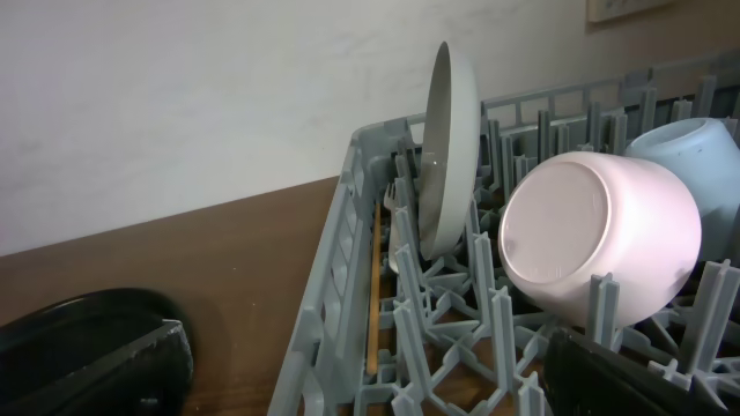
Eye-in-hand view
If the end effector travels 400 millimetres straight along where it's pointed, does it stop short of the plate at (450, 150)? no
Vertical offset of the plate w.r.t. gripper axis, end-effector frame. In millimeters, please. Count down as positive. -4
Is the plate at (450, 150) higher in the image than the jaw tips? yes
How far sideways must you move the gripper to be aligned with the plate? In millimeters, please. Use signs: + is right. 52
